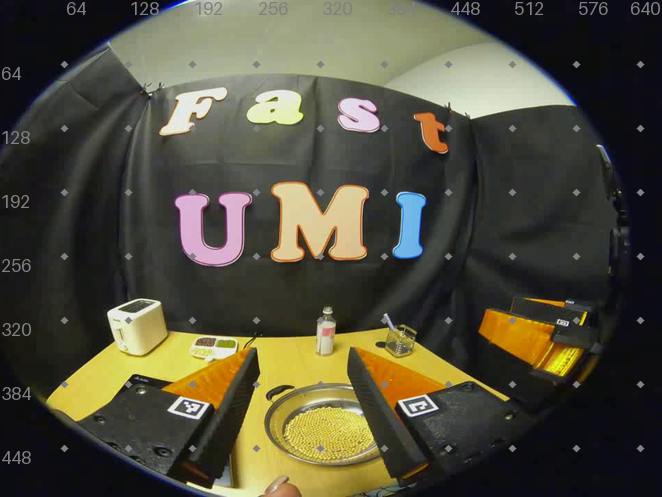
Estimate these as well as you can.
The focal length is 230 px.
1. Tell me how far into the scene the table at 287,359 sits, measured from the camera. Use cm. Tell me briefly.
The table at 287,359 sits about 59.9 centimetres away.
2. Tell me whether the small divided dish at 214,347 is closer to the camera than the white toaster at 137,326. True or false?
False
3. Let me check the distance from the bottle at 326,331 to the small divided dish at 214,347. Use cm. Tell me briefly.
Around 37.1 centimetres.
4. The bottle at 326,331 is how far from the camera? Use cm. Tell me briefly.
Estimated at 65.2 centimetres.
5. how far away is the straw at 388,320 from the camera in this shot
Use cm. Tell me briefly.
Depth: 69.6 centimetres.
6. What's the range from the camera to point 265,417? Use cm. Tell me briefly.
Roughly 25.2 centimetres.
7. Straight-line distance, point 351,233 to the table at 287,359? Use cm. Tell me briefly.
That's roughly 52.9 centimetres.
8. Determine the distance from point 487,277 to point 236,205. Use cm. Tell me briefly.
Around 108.3 centimetres, point to point.
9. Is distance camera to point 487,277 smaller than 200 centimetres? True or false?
True
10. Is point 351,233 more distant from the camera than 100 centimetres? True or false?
False
